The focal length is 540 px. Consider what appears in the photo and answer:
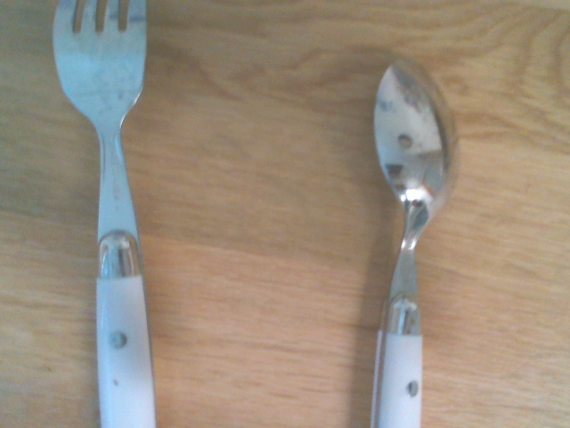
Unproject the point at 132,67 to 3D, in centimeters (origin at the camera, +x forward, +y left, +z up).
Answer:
(16.3, 4.6, 4.2)

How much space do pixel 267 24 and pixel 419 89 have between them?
0.055m

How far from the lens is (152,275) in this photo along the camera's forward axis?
0.177 meters

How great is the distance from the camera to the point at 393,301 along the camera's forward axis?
16.8cm

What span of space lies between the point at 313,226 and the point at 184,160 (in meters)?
0.048

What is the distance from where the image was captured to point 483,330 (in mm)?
178

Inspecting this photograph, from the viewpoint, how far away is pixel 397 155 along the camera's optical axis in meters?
0.166

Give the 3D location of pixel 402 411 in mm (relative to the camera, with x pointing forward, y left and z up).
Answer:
(163, -35, -61)

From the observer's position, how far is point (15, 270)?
0.176m

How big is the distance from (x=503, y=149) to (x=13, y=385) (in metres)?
0.177

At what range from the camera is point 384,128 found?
0.167 meters

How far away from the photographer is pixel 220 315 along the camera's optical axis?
0.579ft

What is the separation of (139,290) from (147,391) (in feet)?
0.096

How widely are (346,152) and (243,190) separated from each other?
0.036 meters

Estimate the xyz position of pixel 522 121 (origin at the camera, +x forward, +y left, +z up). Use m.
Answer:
(0.181, -0.078, 0.029)

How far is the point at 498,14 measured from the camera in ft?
0.597

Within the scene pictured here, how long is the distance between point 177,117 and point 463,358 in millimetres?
123

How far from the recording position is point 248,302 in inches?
6.97
